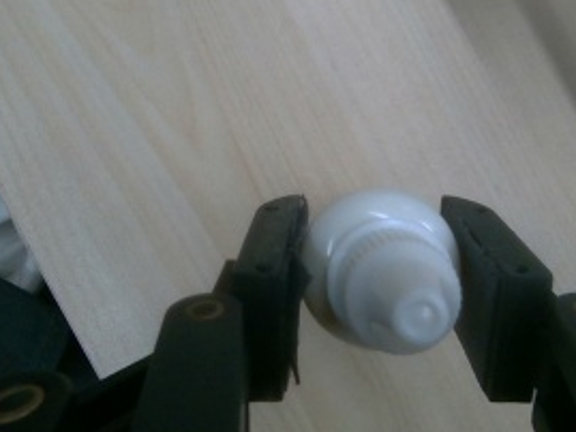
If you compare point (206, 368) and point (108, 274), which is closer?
point (206, 368)

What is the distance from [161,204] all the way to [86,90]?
43mm

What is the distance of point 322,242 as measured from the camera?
87 millimetres

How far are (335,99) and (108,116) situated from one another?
73 millimetres

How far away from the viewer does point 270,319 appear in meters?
0.075

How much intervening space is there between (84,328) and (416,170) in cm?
11.8

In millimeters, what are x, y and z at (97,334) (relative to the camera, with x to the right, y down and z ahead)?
(-60, 38, 154)

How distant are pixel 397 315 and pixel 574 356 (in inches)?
0.95

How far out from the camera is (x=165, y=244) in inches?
6.04

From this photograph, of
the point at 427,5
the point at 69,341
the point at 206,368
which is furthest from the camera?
the point at 69,341

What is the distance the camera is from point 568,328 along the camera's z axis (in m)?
0.062

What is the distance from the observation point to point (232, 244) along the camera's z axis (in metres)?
0.153

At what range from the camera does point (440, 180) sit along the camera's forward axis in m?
0.151

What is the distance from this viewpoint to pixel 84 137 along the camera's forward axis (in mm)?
153

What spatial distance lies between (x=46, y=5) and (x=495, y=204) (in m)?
0.160

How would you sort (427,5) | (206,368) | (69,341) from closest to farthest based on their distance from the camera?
1. (206,368)
2. (427,5)
3. (69,341)

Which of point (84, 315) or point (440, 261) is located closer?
point (440, 261)

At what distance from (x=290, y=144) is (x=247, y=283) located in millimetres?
84

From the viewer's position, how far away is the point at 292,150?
0.152 metres

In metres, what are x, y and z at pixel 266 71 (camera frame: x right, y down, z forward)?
(-0.007, -0.047, 0.151)

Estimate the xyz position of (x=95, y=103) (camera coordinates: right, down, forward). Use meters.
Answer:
(-0.061, -0.036, 0.153)

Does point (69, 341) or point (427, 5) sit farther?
point (69, 341)

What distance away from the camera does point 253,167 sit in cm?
15.2
